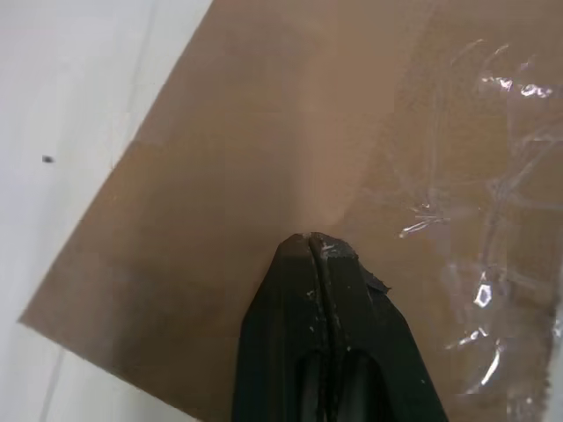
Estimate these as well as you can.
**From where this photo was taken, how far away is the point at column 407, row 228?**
Somewhere near 10.4 centimeters.

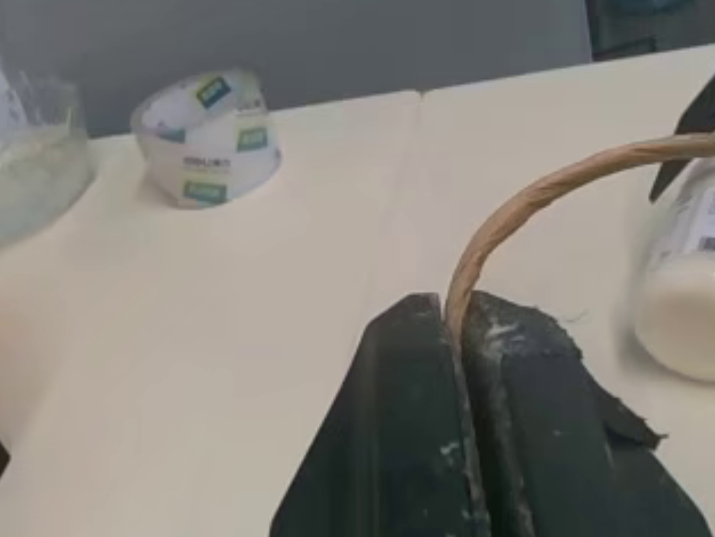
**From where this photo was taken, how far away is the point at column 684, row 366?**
Somewhere near 36.1 centimeters.

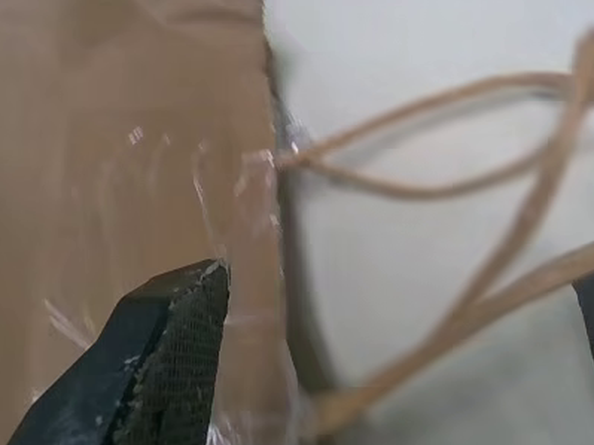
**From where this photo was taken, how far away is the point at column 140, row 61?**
Somewhere near 16.6 centimeters.

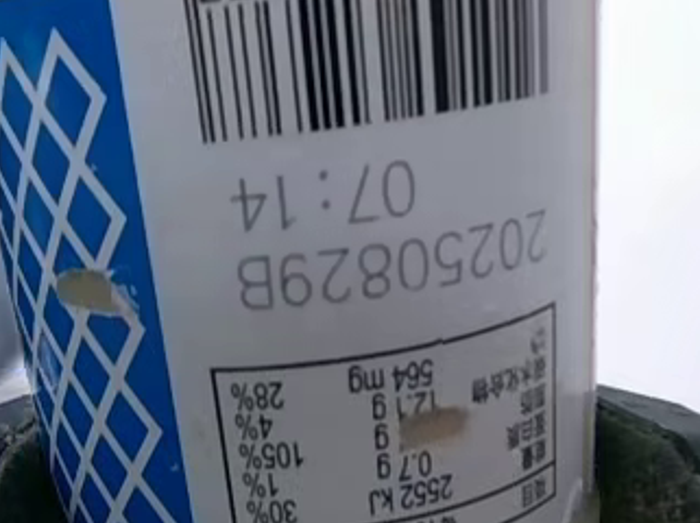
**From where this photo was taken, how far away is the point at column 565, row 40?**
Somewhere near 7.3 centimeters.

